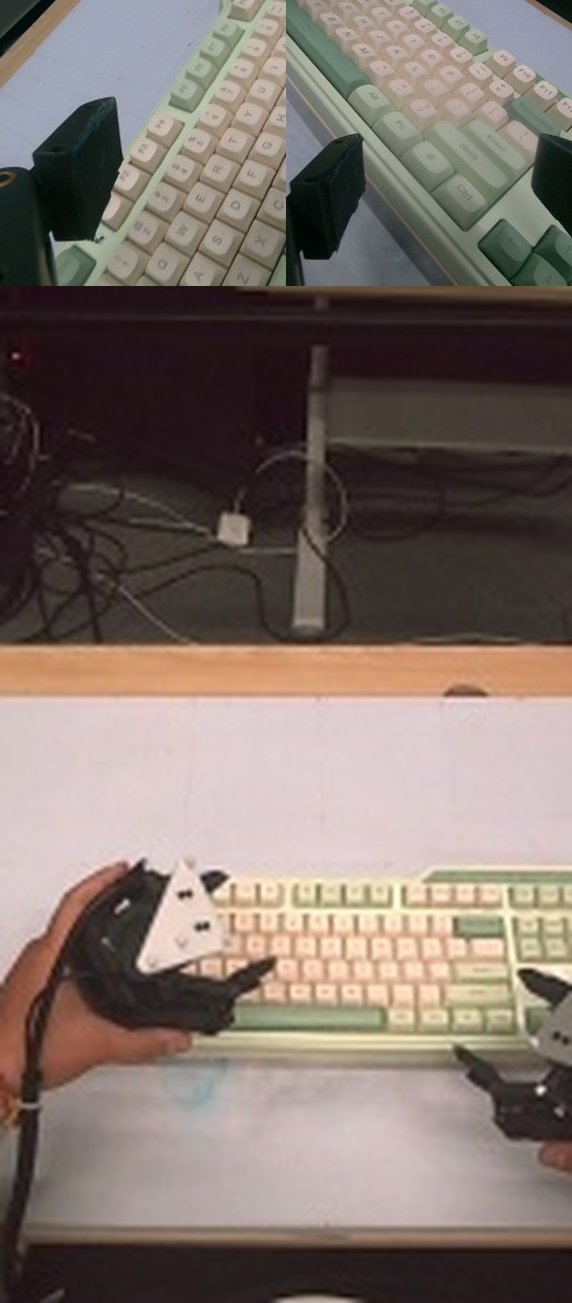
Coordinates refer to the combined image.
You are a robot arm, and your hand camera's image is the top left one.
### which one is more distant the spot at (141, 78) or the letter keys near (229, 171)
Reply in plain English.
That would be the spot at (141, 78).

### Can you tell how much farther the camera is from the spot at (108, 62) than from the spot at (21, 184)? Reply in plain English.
It's 0.231 m deeper.

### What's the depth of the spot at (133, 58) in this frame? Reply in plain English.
I'd say 0.294 m.

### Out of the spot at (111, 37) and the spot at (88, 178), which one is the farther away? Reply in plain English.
My answer is the spot at (111, 37).

